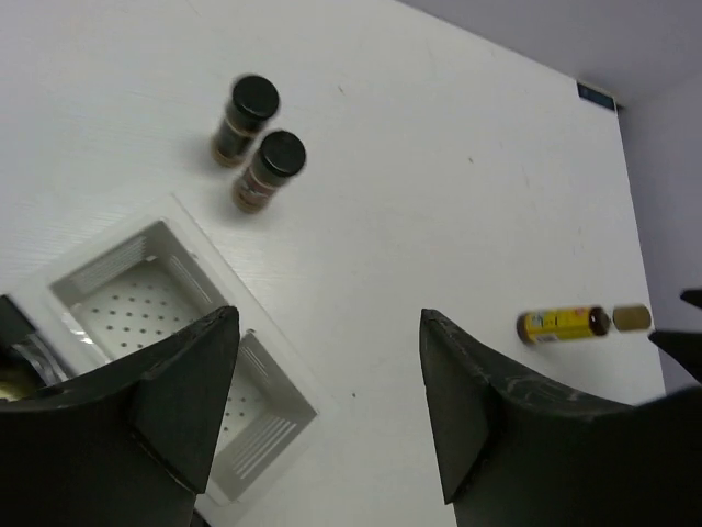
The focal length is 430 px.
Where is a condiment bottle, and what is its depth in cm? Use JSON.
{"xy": [588, 321], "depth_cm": 48.9}
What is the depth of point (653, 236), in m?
0.79
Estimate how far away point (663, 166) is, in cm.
78.9
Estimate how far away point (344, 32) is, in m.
0.54
